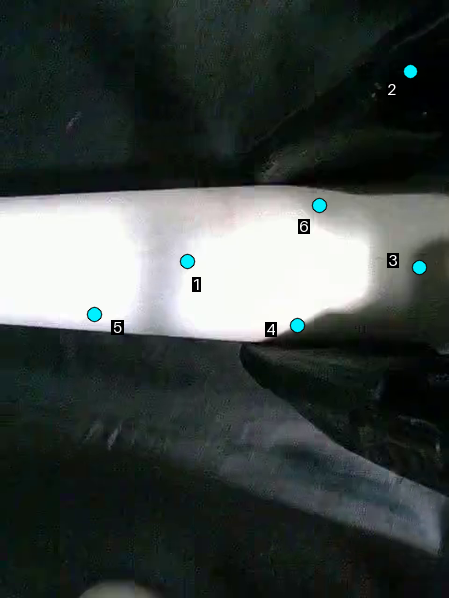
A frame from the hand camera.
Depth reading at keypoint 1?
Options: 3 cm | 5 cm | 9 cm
9 cm
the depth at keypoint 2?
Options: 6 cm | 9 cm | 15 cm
6 cm
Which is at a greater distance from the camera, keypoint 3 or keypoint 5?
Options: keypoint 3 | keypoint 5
keypoint 5
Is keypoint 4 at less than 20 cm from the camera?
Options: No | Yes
Yes
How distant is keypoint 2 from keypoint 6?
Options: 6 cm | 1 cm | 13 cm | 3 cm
3 cm
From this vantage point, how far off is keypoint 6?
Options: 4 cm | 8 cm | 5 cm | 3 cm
8 cm
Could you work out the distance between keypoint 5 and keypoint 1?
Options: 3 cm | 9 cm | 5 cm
3 cm
